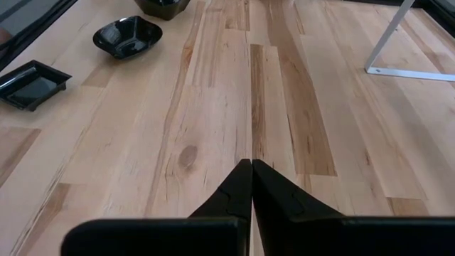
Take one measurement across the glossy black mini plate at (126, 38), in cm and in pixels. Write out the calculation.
Real span: about 8.5 cm
Edges: (101, 48), (155, 25)
Span in pixels = sqrt((155 - 101)^2 + (48 - 25)^2) = 59 px
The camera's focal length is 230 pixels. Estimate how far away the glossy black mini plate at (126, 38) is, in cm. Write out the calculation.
Depth = focal length * real span / span in pixels = 230 * 8.5 / 59 = 33.1 cm
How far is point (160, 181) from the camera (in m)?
0.215
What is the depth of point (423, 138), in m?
0.279
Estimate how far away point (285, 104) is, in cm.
29.5
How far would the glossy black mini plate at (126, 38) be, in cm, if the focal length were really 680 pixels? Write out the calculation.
Depth = focal length * real span / span in pixels = 680 * 8.5 / 59 = 98.0 cm
